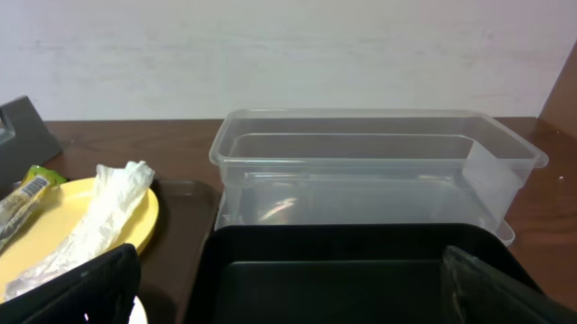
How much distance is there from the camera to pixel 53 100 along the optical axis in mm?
584

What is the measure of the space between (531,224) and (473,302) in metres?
0.373

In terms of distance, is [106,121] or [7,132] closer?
[7,132]

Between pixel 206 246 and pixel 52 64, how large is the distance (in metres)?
0.525

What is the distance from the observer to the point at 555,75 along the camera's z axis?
598 mm

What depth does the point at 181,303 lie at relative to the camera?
10.31 inches

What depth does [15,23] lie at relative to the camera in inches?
20.21

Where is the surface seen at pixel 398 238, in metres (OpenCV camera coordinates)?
(0.107, 0.075, 0.298)

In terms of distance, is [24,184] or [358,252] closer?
[358,252]

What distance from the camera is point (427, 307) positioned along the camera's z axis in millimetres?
263

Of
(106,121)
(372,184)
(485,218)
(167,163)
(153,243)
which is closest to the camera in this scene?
(372,184)

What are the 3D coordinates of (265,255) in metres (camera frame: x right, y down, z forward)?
(-0.023, 0.093, 0.302)

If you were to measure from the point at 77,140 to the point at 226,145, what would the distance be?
37.4 cm

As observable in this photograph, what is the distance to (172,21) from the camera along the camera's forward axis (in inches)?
20.55

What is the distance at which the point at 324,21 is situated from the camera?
532 millimetres

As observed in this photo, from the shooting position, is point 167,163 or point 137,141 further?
point 137,141

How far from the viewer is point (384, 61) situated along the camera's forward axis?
571 millimetres

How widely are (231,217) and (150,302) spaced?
11.9cm

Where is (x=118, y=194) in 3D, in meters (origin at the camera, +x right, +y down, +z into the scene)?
(-0.193, 0.037, 0.339)

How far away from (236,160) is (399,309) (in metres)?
0.192

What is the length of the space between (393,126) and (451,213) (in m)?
0.124

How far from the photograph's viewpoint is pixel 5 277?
27.7cm

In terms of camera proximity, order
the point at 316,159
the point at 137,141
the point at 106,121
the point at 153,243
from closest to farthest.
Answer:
1. the point at 316,159
2. the point at 153,243
3. the point at 137,141
4. the point at 106,121
